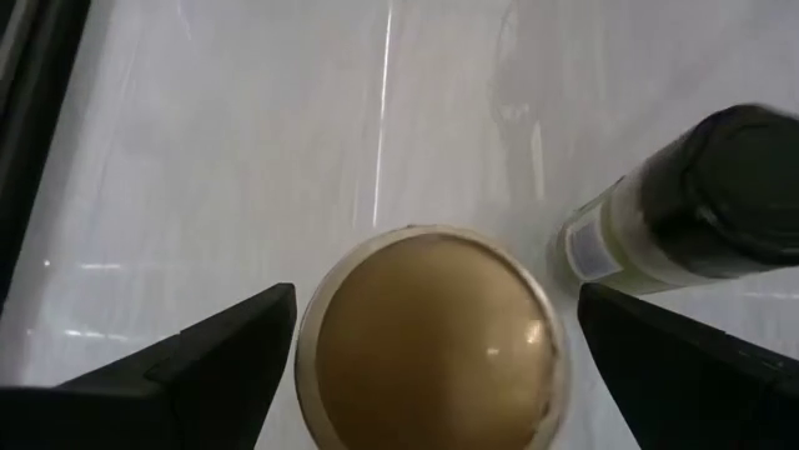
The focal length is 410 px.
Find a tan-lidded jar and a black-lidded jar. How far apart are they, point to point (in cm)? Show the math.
Tan-lidded jar: at (431, 369), depth ≈ 8.4 cm
Black-lidded jar: at (692, 224), depth ≈ 10.5 cm
Gap across the image ≈ 7.6 cm
Depth gap = 10.5 − 8.4 = 2.1 cm
Straight-line distance = √(gap across the image² + depth gap²) = √(7.6² + 2.1²) = 7.9 cm
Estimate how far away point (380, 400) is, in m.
0.08
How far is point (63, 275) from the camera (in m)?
0.20
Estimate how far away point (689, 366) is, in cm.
7.1
